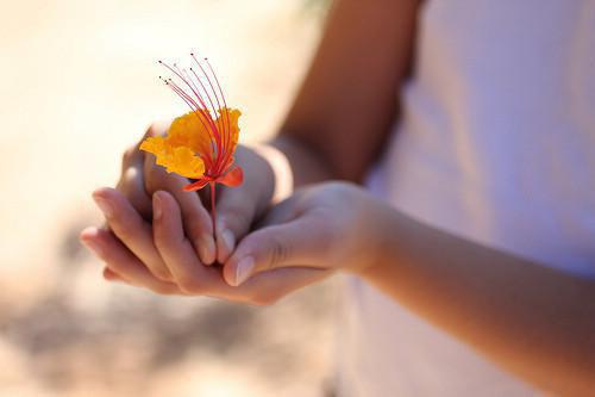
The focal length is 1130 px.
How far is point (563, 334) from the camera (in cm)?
62.6
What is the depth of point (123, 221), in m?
0.579
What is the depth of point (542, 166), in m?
0.690
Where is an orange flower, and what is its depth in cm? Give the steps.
Location: (199, 131)
Opposite edges: (192, 54), (213, 204)
Size in pixels = √((213 - 192)² + (204 - 54)²) = 151 px
Real size ≈ 7.8 cm
Distance = focal length · real size / size in pixels = 1130 · 7.8 / 151 = 58.4 cm
